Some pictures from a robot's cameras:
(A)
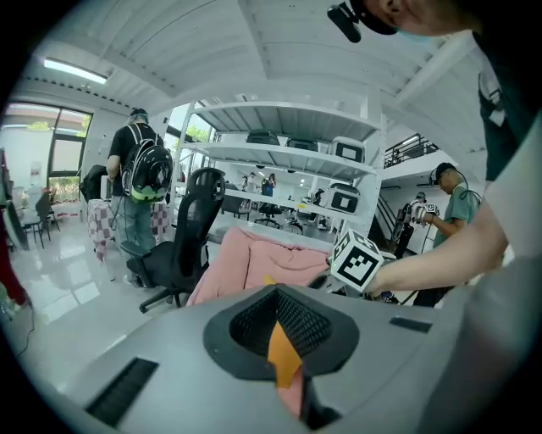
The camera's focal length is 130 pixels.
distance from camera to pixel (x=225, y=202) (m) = 1.937
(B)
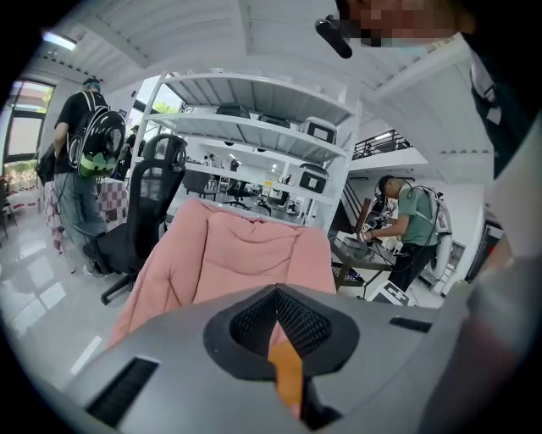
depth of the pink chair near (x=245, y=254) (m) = 0.475
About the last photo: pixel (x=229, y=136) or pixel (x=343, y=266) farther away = pixel (x=229, y=136)
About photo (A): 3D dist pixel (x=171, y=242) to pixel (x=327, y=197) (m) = 1.522
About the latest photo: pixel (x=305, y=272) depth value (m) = 0.458
